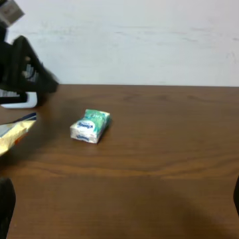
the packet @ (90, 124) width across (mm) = 52
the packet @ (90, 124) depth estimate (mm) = 369
